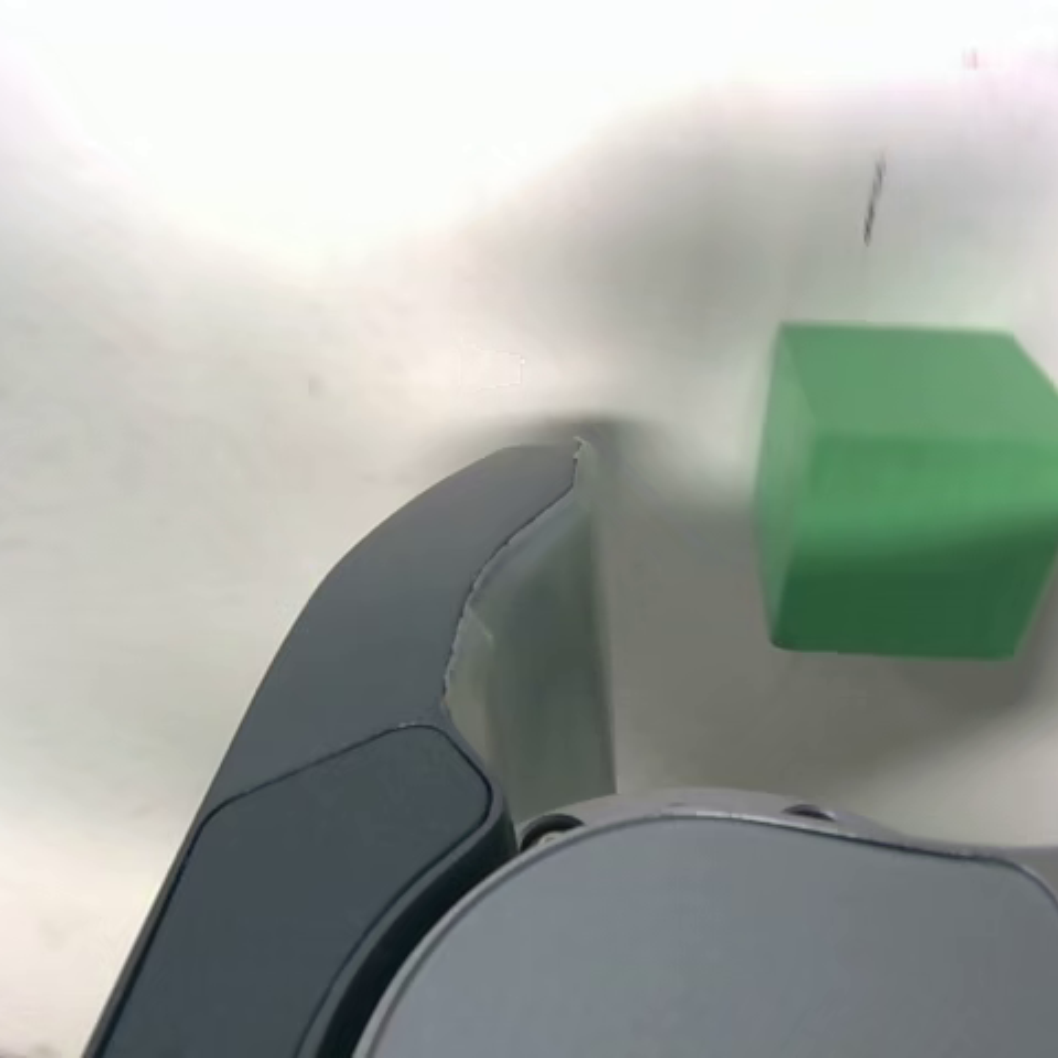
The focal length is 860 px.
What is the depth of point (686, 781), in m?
0.215
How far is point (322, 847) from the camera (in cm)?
6.7
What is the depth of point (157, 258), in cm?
14.9
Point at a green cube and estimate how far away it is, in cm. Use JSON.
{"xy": [926, 468], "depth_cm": 11.6}
